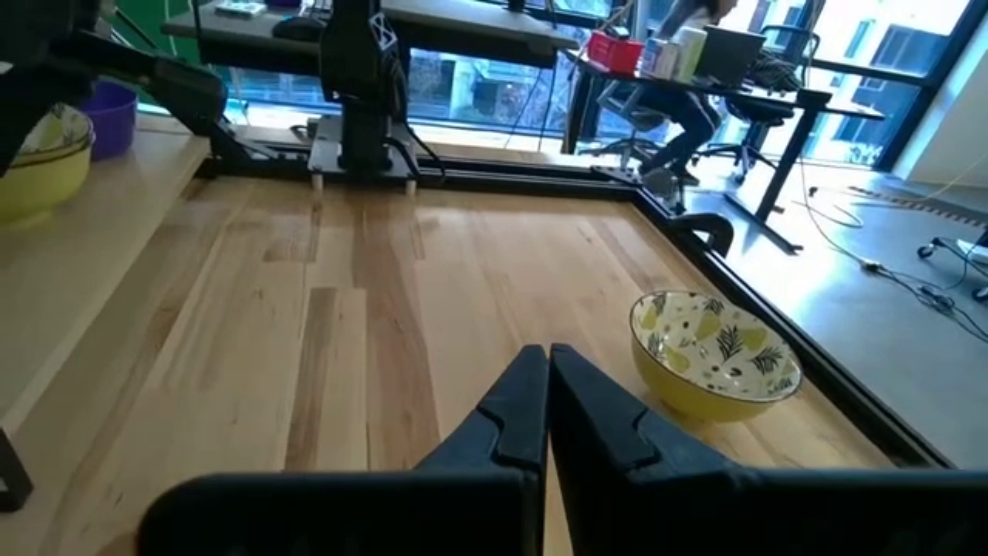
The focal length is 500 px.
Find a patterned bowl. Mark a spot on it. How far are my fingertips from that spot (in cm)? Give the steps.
Where the fingertips would meet: pixel (551, 368), depth ≈ 10.9 cm
Patterned bowl: pixel (718, 368), depth ≈ 39.3 cm
Forward = object depth − fingertip depth = 39.3 − 10.9 = 28.4 cm
Right of the fingertips ≈ 15.8 cm
Down from the fingertips ≈ 4.9 cm
Straight-line distance = √(forward² + right² + down²) = √(28.4² + 15.8² + 4.9²) = 32.9 cm
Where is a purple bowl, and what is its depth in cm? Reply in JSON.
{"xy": [111, 107], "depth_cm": 45.5}
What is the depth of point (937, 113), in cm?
414.7
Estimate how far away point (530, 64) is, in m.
1.041
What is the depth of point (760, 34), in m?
2.338
